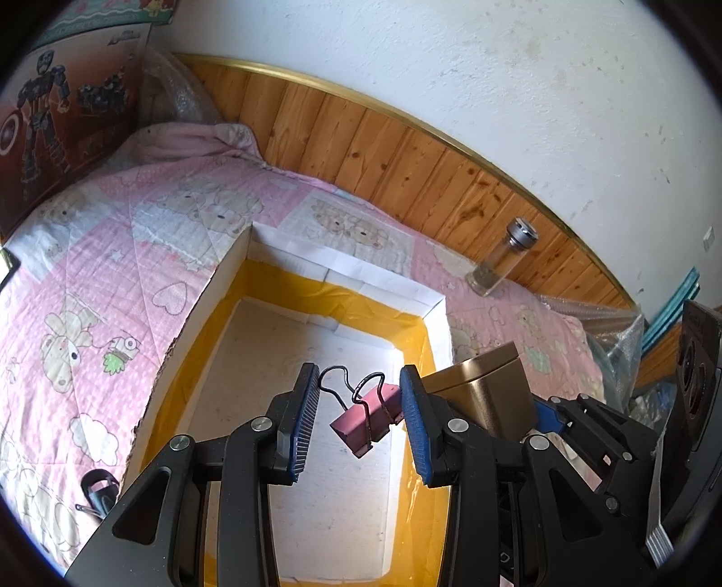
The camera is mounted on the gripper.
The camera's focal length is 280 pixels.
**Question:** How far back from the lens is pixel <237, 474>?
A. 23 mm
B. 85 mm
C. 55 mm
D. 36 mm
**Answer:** C

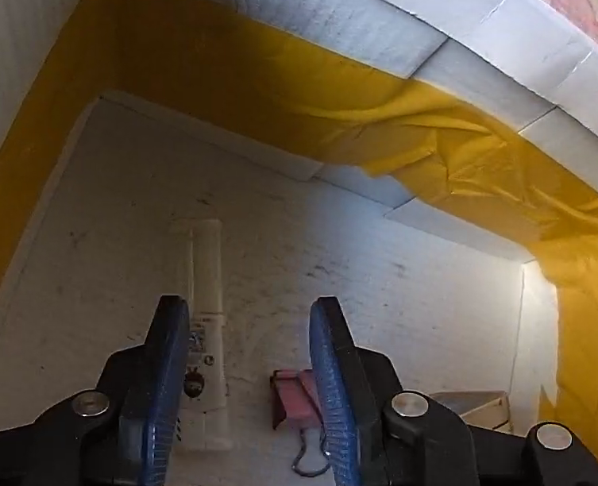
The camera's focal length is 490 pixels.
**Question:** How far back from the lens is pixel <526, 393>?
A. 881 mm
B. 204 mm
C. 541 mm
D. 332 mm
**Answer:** B

